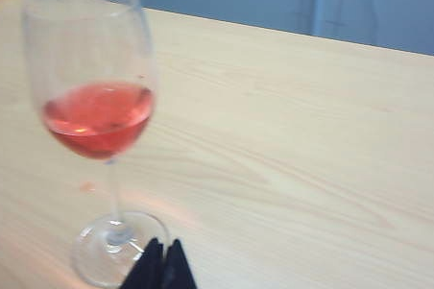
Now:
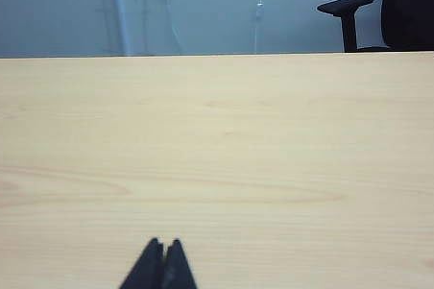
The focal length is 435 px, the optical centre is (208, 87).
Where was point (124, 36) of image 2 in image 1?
[318, 0]
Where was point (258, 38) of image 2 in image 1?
out of view
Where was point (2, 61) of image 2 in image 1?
[229, 25]
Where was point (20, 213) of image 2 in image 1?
[275, 216]
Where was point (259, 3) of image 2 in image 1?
out of view
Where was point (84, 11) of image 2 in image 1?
out of view
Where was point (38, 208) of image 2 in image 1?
[293, 216]
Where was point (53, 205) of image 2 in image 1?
[307, 217]
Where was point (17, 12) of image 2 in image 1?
out of view
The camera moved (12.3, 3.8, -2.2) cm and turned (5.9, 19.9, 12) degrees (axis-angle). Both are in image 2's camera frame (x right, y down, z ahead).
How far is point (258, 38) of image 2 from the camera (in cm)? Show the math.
In image 1: out of view, so can't triangulate
Estimated depth ~ 200.3 cm
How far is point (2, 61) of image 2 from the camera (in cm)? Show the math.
In image 1: (229, 25)
Lens distortion: small
With the camera's turn undone = (229, 25) rotated by (-5.9, -19.9, -12) degrees = (66, 82)
Parallax in x = 66 - 2 = 64 px
Pixels from centre = 66 - 208 = -142 px
Depth = (focal length * move right - pixels from centre * move ahead) / parallax = (435 * 12.3 - (-142) * (-2.2)) / 64 = (5350.5 - 312.4) / 64 = 5038.1 / 64 = 78.7 cm
